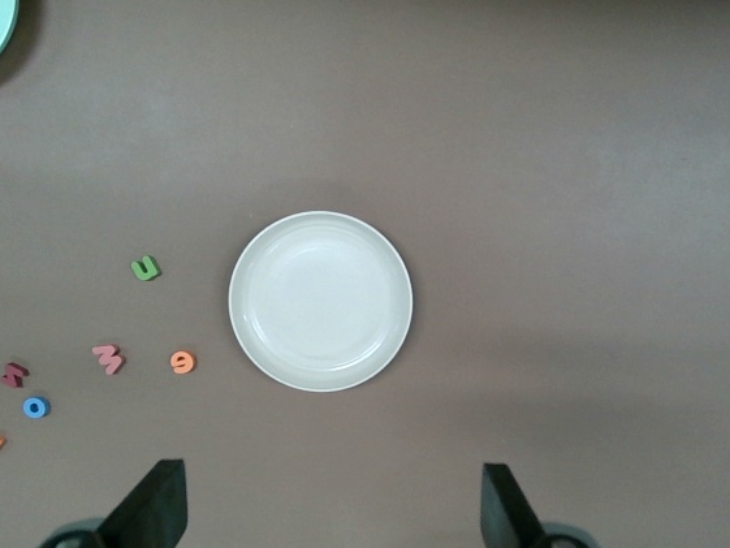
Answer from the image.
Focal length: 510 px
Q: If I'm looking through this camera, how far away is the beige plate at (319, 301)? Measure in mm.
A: 564 mm
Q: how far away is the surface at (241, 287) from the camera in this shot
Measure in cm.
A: 55.1 cm
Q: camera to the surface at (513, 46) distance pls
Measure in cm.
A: 53.7 cm
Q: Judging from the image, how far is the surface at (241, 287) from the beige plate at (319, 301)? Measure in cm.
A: 8.6 cm
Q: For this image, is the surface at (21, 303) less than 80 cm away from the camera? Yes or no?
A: yes
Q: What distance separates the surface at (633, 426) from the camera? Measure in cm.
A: 58.1 cm
